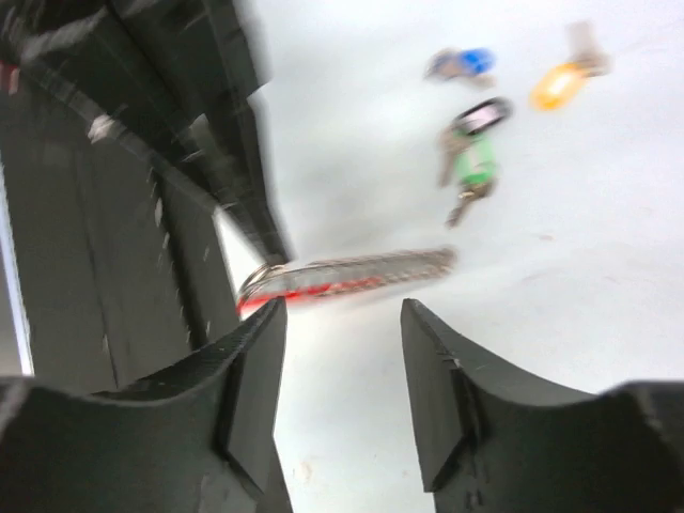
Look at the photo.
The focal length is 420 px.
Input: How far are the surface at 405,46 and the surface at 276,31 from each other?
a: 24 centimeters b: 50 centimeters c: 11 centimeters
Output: c
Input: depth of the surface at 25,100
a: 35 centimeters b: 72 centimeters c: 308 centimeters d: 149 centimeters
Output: a
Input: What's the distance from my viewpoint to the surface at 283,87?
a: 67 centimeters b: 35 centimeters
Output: b
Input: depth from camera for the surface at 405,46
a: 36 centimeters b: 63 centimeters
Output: a
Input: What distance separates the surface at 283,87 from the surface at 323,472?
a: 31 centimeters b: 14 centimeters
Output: a
